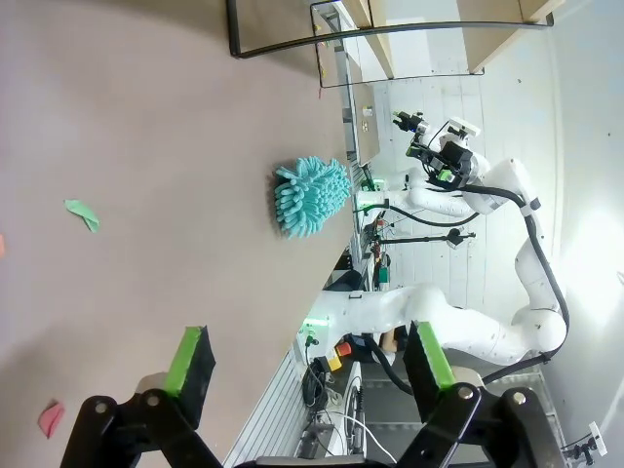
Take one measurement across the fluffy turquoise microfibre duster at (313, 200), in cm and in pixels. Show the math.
Real span: about 10.7 cm
Endpoints: (309, 157), (316, 231)
Span in pixels = sqrt((316 - 309)^2 + (231 - 157)^2) = 74 px
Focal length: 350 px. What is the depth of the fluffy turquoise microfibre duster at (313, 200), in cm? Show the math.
Distance from the camera = focal length * real span / span in pixels = 350 * 10.7 / 74 = 50.6 cm
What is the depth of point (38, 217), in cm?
15.2
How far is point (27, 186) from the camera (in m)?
0.144
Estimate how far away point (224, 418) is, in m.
0.319
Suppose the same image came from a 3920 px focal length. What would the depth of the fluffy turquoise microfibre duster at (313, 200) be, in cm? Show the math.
Distance from the camera = focal length * real span / span in pixels = 3920 * 10.7 / 74 = 566.8 cm
